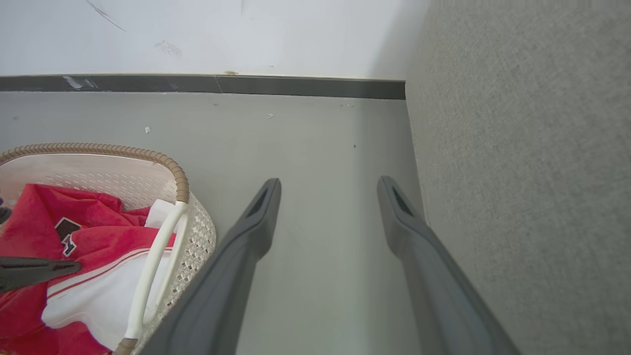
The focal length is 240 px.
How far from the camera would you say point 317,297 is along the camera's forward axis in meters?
0.328

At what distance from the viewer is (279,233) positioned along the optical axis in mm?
373

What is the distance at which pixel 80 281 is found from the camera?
255 mm

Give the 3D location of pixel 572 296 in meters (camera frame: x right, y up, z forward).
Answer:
(0.107, -0.051, 0.095)

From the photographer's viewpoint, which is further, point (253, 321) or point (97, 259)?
point (253, 321)

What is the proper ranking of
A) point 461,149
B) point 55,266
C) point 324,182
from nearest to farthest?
point 461,149, point 55,266, point 324,182

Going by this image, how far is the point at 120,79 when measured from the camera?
1.691 ft

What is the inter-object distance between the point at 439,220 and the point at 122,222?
1.273 feet

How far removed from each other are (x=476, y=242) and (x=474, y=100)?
3.86 inches

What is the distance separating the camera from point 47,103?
53.6 centimetres

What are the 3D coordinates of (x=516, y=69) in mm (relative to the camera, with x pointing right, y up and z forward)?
(117, 60, 137)

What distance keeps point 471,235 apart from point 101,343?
14.63 inches

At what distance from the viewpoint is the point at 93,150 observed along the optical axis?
27.0cm

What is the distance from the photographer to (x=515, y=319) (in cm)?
12.2

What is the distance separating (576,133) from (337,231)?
0.984 ft

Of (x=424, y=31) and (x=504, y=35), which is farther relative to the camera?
(x=424, y=31)

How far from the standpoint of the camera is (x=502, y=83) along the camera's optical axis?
14.7 centimetres

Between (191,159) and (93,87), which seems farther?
(93,87)

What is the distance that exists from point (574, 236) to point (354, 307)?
0.903 ft

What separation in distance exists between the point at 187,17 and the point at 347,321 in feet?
1.694

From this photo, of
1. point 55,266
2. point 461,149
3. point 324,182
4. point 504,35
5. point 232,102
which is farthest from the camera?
point 232,102

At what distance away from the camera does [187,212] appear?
0.774ft

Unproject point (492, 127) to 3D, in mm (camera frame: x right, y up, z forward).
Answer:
(112, 29, 152)
